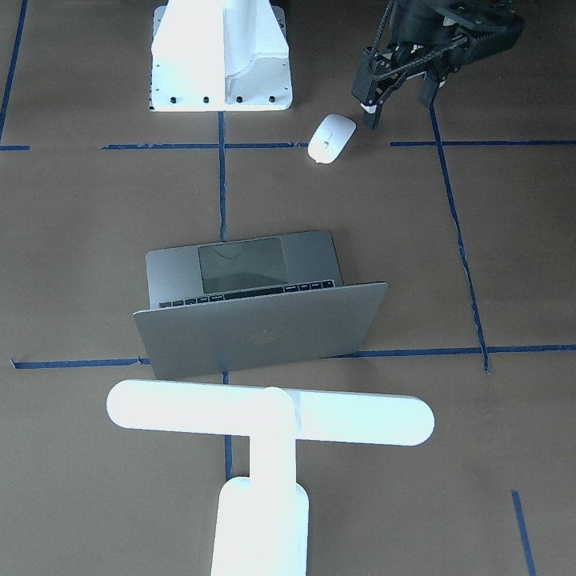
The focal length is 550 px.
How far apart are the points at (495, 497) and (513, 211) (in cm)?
48.5
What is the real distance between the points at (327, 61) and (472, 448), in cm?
76.4
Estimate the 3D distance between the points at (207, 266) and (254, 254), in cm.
7.9
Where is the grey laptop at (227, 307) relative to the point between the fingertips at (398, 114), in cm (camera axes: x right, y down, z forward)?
-21.3, 24.5, -5.0
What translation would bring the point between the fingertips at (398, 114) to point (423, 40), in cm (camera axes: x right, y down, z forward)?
-0.2, -3.9, -11.9
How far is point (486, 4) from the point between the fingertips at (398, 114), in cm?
17.4
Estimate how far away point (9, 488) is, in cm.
75.1
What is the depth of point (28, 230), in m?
0.91
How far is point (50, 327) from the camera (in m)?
0.84
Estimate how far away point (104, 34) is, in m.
1.09
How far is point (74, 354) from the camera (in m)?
0.83
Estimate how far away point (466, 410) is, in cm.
81.6
